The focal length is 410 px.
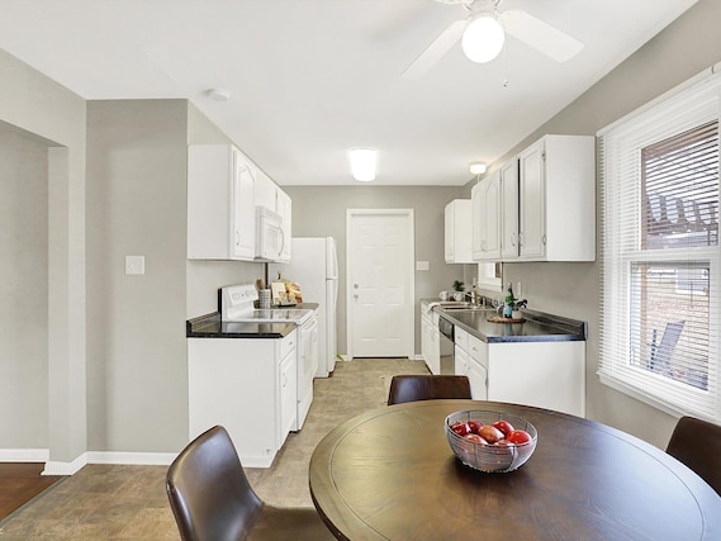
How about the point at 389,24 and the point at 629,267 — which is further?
the point at 629,267

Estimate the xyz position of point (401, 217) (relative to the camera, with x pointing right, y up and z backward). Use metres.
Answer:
(0.58, 0.75, -5.73)

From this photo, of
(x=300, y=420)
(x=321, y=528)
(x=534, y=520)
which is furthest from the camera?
(x=300, y=420)

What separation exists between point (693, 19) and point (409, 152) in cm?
243

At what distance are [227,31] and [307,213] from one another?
369 cm

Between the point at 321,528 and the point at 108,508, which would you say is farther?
the point at 108,508

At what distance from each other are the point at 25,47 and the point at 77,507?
2426 mm

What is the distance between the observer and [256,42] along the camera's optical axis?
6.75 ft

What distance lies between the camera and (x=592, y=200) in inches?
97.3

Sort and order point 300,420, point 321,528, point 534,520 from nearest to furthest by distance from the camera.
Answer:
1. point 534,520
2. point 321,528
3. point 300,420

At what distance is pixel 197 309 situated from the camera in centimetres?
290

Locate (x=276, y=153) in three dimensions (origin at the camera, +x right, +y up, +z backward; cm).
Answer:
(-83, 116, -405)

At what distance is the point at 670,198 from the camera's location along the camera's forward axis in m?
1.94

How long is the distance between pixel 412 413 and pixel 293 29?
1813 millimetres

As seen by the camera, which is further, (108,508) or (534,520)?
(108,508)

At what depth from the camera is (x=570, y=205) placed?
248 cm

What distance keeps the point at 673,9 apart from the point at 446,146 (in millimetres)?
2086

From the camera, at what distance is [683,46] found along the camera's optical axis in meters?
1.80

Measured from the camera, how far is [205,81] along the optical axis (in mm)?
2477

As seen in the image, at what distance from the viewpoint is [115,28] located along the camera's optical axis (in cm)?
195

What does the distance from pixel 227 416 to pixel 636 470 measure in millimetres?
2342

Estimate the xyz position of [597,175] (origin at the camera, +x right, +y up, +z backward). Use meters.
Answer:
(1.46, 0.58, -2.46)

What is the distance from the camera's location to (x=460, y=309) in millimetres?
4225
